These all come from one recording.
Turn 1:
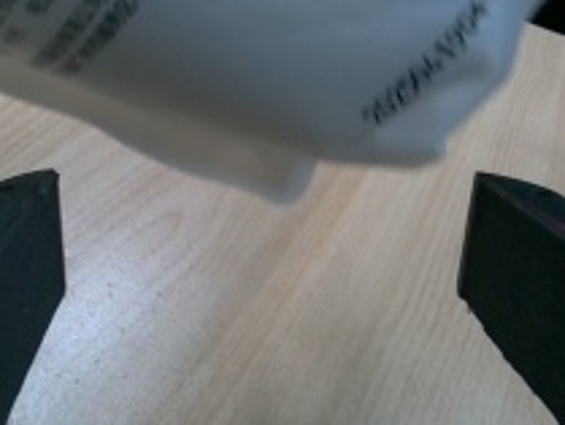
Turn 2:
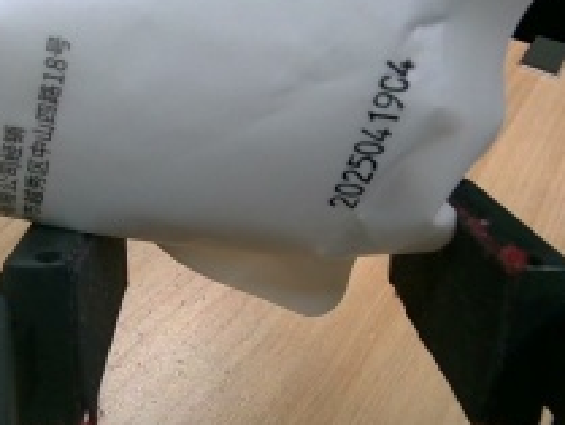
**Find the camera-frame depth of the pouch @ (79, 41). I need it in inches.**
2.3 inches.

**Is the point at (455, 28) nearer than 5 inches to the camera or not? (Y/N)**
Y.

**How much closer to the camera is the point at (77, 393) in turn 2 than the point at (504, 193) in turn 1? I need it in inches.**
0.8 inches.

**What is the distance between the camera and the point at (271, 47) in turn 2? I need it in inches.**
2.5 inches.

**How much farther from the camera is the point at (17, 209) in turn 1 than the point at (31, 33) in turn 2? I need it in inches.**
0.8 inches.

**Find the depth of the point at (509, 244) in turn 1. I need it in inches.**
3.7 inches.

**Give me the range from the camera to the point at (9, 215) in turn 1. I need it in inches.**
3.1 inches.

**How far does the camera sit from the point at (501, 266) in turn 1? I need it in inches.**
3.7 inches.

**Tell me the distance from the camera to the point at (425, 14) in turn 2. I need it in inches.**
2.6 inches.

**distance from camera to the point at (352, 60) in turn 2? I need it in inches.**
2.5 inches.

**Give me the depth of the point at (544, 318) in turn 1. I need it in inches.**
3.4 inches.

